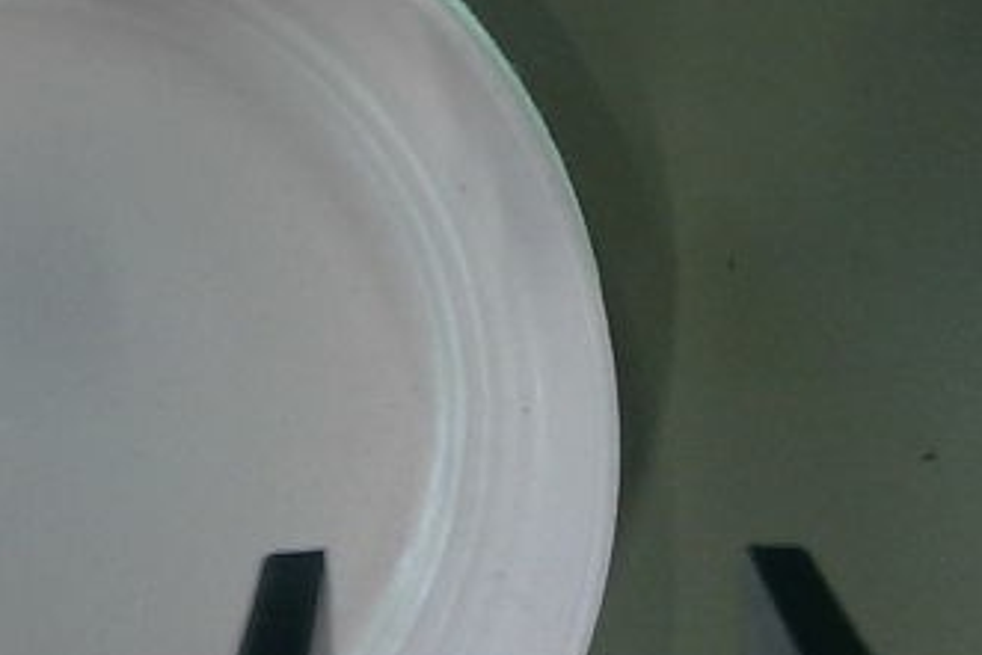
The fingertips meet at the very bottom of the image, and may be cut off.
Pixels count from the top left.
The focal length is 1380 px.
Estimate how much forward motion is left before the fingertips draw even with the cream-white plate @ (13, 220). approx. 3.0 in
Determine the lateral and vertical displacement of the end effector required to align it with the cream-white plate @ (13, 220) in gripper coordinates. 3.3 in to the left / 1.4 in up
